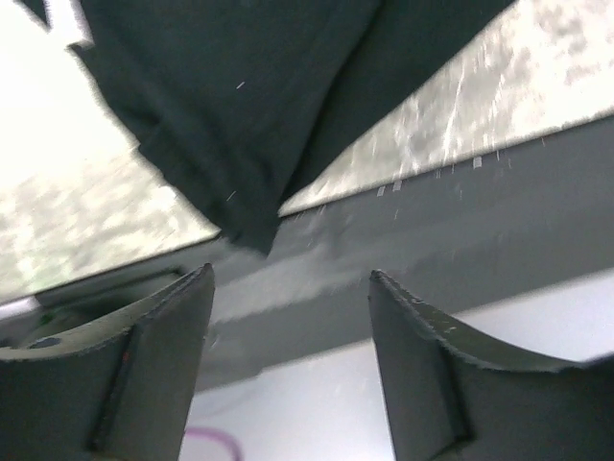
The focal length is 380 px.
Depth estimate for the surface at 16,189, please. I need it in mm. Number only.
242
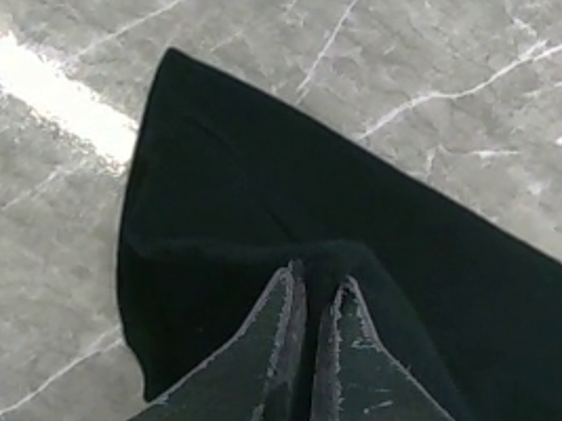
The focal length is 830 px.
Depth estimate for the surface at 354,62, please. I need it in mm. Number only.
367
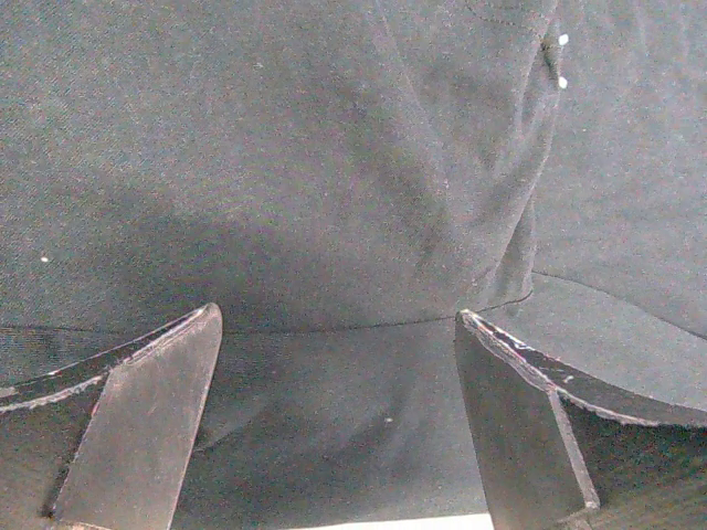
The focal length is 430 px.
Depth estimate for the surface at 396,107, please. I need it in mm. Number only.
173
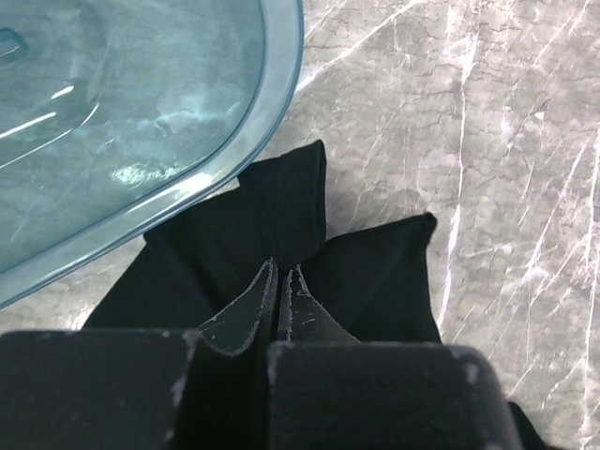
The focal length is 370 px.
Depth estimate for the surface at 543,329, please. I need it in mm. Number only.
248
